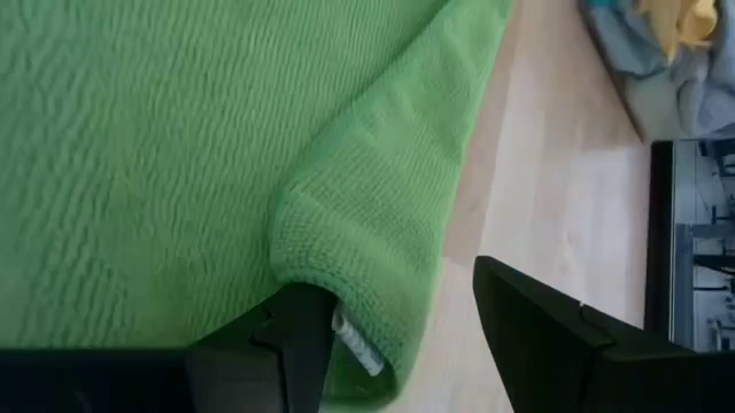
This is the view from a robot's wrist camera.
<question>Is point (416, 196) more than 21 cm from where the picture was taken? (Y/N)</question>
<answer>N</answer>
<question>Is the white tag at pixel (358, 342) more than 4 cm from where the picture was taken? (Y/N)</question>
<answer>Y</answer>
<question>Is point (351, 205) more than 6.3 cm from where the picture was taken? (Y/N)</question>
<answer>Y</answer>
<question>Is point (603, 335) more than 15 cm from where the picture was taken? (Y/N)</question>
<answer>N</answer>
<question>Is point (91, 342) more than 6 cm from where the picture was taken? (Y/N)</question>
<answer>Y</answer>
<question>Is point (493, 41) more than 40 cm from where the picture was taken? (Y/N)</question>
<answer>N</answer>
